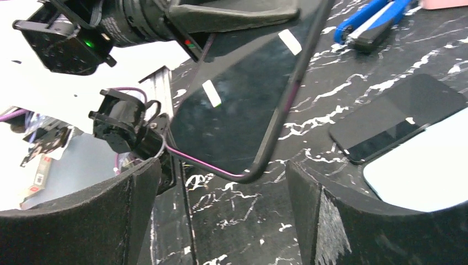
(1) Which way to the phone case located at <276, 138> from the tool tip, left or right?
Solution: Right
